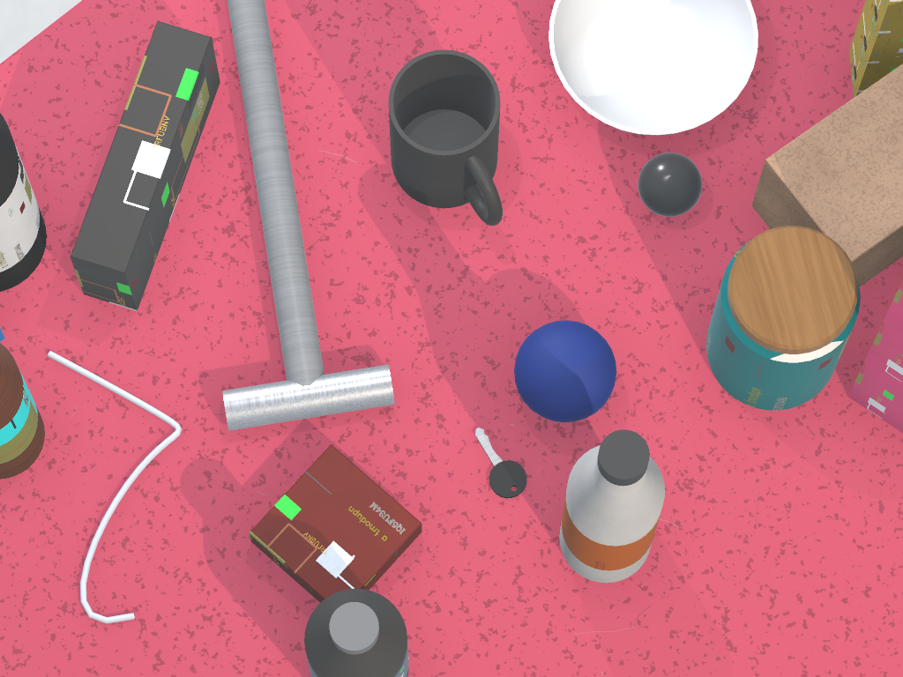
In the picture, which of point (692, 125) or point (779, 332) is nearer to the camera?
point (779, 332)

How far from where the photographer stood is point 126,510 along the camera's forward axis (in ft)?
7.114

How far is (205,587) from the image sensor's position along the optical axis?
2155 millimetres

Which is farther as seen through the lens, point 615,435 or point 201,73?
point 201,73

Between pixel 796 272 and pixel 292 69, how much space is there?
401 millimetres

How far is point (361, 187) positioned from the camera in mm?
2229

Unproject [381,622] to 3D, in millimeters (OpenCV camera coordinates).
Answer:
(-43, 174, 2028)

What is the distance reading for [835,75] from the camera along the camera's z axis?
2.251 m

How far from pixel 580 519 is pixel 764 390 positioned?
0.605 ft

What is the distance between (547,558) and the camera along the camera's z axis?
2160 mm

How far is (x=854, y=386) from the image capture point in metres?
2.161

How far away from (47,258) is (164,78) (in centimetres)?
15.4

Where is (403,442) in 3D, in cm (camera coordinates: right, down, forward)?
(-3.2, 6.8, 218.1)

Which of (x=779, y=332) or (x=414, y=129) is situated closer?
(x=779, y=332)

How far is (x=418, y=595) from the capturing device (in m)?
2.154

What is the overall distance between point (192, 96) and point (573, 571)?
0.397 meters

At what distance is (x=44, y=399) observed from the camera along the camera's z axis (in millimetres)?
2188
